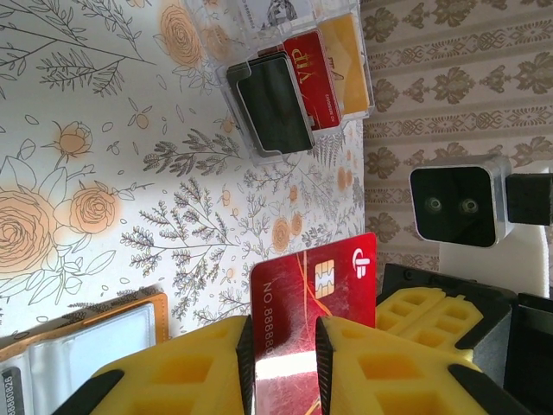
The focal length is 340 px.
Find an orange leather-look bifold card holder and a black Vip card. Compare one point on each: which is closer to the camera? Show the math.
Orange leather-look bifold card holder: pixel (45, 367), depth ~ 16.3 cm
Black Vip card: pixel (268, 94), depth ~ 28.6 cm
Compare the depths: 16.3 < 28.6
Closer to the camera: orange leather-look bifold card holder
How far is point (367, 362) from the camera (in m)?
0.07
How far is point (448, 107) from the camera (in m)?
0.64
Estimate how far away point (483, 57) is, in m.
0.61
